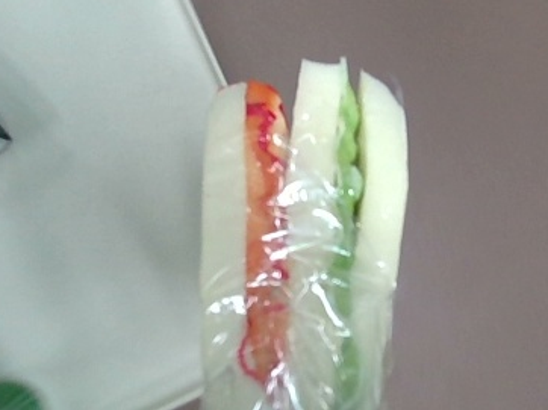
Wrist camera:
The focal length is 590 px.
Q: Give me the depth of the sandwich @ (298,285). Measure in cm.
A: Close to 12.3 cm.
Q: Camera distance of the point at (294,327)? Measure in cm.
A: 12.0 cm from the camera.
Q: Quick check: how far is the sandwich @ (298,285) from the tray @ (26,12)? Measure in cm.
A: Estimated: 33.5 cm.
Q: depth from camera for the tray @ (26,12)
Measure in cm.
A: 38.4 cm, roughly.
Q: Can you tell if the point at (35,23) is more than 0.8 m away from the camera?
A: no
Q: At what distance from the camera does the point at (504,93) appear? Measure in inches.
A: Looks like 15.5 in.
